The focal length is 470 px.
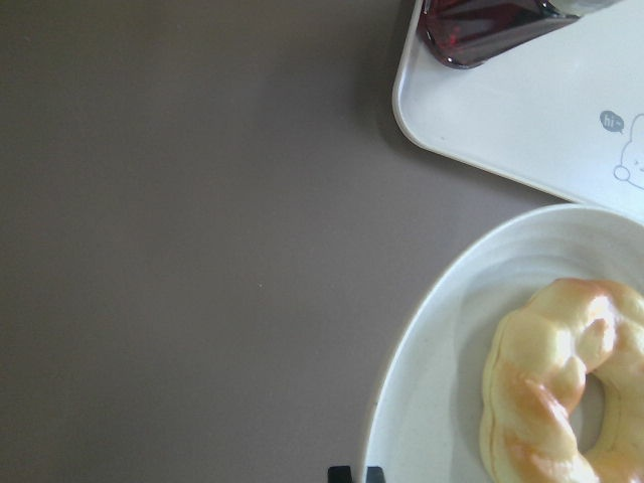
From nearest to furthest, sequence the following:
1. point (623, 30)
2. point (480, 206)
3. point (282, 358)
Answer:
point (282, 358) < point (480, 206) < point (623, 30)

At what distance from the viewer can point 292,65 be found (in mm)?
299

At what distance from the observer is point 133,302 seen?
272 millimetres

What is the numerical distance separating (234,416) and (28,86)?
0.733 ft

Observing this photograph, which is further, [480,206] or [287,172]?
[480,206]

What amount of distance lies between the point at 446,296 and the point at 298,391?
6.37 inches

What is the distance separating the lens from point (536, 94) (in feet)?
1.19

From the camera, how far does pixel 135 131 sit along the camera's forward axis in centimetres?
26.9

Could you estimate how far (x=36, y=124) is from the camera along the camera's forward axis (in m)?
0.25

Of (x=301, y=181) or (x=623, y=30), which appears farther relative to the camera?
(x=623, y=30)

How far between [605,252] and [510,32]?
145 mm

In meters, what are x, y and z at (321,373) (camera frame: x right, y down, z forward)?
(-0.001, 0.087, 0.313)

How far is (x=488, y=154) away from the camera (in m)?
0.35

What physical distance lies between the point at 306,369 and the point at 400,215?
4.87 inches

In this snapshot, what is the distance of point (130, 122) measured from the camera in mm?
268

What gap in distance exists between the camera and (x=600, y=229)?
0.20 m

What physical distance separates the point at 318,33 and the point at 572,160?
22.8 cm

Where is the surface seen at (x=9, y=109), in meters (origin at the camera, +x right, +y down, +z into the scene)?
(-0.167, -0.072, 0.248)

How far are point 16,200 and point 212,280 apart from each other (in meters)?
0.11

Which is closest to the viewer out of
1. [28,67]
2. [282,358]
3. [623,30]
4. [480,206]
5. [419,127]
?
[28,67]

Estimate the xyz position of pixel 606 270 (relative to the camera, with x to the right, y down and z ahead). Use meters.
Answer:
(0.126, 0.011, 0.207)

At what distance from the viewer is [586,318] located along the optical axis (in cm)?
17.4
